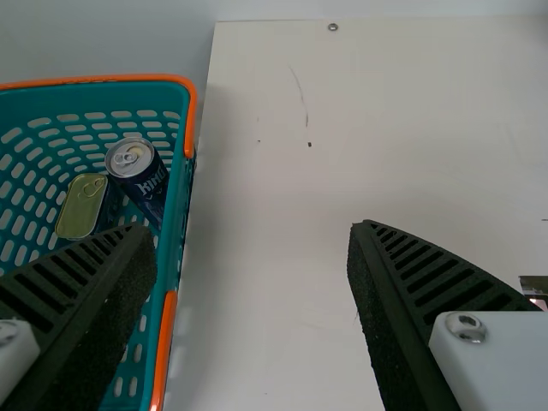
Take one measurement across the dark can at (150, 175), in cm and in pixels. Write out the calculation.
True span: about 5.3 cm
Edges: (127, 194), (164, 165)
Span in the image = sqrt((164 - 127)^2 + (194 - 165)^2) = 47 px
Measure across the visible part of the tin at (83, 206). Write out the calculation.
True span: about 7.1 cm
Edges: (64, 200), (114, 217)
Span in the image = sqrt((114 - 64)^2 + (217 - 200)^2) = 53 px
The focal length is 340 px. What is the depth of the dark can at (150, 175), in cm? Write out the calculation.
Distance from the camera = focal length * true span / span in the image = 340 * 5.3 / 47 = 38.3 cm
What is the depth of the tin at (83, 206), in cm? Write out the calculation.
Distance from the camera = focal length * true span / span in the image = 340 * 7.1 / 53 = 45.5 cm
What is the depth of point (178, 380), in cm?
27.7
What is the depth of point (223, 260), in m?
0.324
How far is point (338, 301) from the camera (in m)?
0.303
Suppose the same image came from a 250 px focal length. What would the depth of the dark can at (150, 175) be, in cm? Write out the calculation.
Distance from the camera = focal length * true span / span in the image = 250 * 5.3 / 47 = 28.2 cm
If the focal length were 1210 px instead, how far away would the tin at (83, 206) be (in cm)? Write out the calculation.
Distance from the camera = focal length * true span / span in the image = 1210 * 7.1 / 53 = 162.1 cm
